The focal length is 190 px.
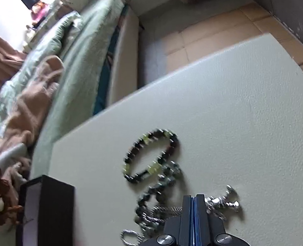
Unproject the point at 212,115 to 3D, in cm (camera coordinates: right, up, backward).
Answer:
(6.3, 0.9, -19.5)

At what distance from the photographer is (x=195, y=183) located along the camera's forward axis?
170 mm

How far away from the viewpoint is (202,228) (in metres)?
0.077

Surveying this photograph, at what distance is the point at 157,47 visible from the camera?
123.3cm

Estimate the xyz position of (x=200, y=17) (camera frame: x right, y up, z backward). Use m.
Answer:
(0.294, 0.752, -1.186)

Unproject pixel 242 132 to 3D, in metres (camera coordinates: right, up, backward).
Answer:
(0.084, -0.007, -0.166)

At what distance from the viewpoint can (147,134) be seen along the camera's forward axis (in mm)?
229

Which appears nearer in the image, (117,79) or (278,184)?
(278,184)

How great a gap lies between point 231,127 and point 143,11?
1689mm

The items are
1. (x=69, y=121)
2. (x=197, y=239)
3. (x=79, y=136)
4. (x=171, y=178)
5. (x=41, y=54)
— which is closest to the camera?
(x=197, y=239)

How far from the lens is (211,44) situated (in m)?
0.960

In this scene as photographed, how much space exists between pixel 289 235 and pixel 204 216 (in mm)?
83

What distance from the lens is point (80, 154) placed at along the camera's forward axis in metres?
0.304

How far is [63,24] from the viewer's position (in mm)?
851

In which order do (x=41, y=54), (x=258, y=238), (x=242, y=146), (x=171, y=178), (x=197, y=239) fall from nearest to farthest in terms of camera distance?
(x=197, y=239) → (x=258, y=238) → (x=242, y=146) → (x=171, y=178) → (x=41, y=54)

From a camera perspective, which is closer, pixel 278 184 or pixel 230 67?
pixel 278 184

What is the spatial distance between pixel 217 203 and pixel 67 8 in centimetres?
185.6

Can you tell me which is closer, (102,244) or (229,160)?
(229,160)

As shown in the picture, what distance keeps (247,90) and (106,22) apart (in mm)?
918

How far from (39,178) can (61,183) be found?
3.7 cm

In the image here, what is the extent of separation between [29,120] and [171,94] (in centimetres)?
45.0

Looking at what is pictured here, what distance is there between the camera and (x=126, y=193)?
0.212 metres

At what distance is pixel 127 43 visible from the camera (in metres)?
1.032
